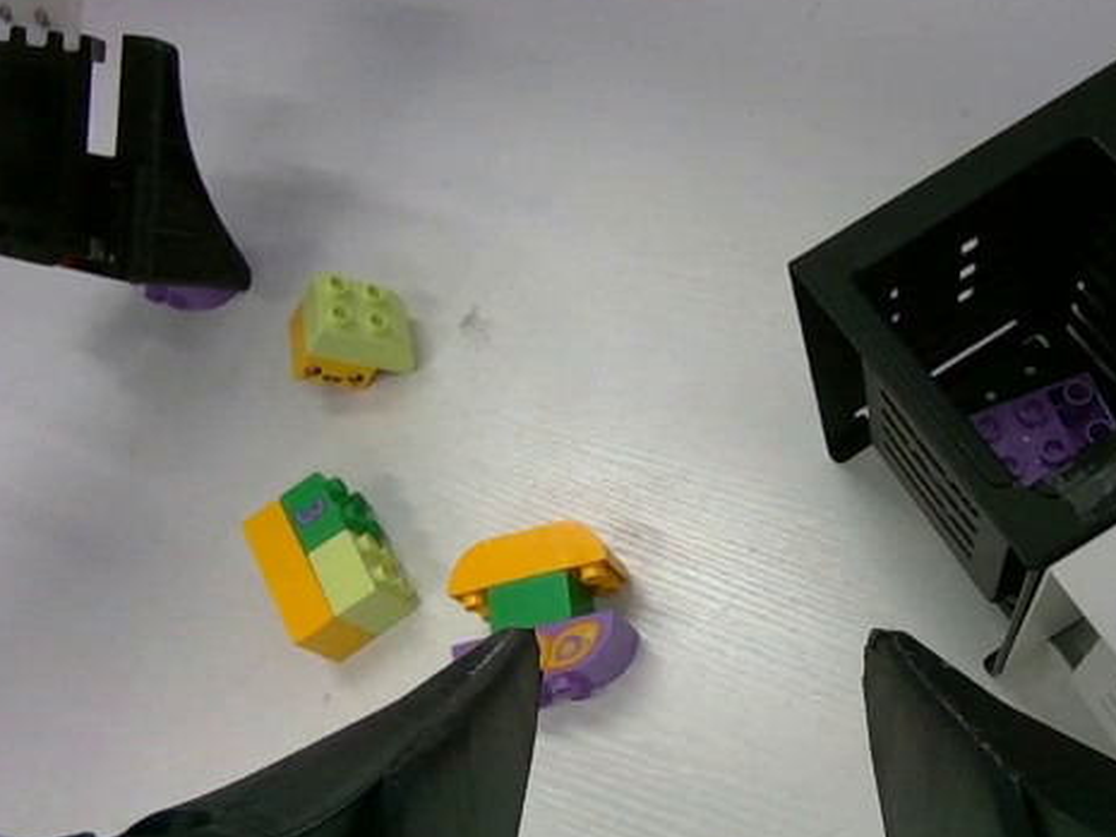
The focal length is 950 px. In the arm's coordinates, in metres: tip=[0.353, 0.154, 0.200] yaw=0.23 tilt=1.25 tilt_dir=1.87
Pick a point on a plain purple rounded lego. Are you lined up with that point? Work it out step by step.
Plain purple rounded lego: at (186, 298)
Where the gripper would land if lowered vertically: (820, 789)
Gap right in the image ≈ -0.301 m
Gap up in the image ≈ 0.239 m
Image right, in the arm's axes = (cos(yaw), sin(yaw)) = (cos(0.23), sin(0.23)) = (0.974, 0.228)
Image up, in the arm's axes = (-sin(yaw), cos(yaw)) = (-0.228, 0.974)
Move = gap right × image right + gap up × image up = -0.301 × (0.974, 0.228) + 0.239 × (-0.228, 0.974) = (-0.348, 0.164) m
New position = tip + move = (0.353, 0.154) + (-0.348, 0.164) = (0.005, 0.318) m
Distance to move = √((-0.348)² + 0.164²) = 0.385 m
Lined up (within 0.02 m)? 0.385 ≥ 0.02, so no
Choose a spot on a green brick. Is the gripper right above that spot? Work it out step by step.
Green brick: at (548, 598)
Where the gripper would land if lowered vertically: (820, 789)
Gap right in the image ≈ -0.092 m
Gap up in the image ≈ 0.066 m
Image right, in the arm's axes = (cos(yaw), sin(yaw)) = (cos(0.23), sin(0.23)) = (0.974, 0.228)
Image up, in the arm's axes = (-sin(yaw), cos(yaw)) = (-0.228, 0.974)
Move = gap right × image right + gap up × image up = -0.092 × (0.974, 0.228) + 0.066 × (-0.228, 0.974) = (-0.105, 0.043) m
New position = tip + move = (0.353, 0.154) + (-0.105, 0.043) = (0.248, 0.197) m
Distance to move = √((-0.105)² + 0.043²) = 0.113 m
Lined up (within 0.02 m)? 0.113 ≥ 0.02, so no
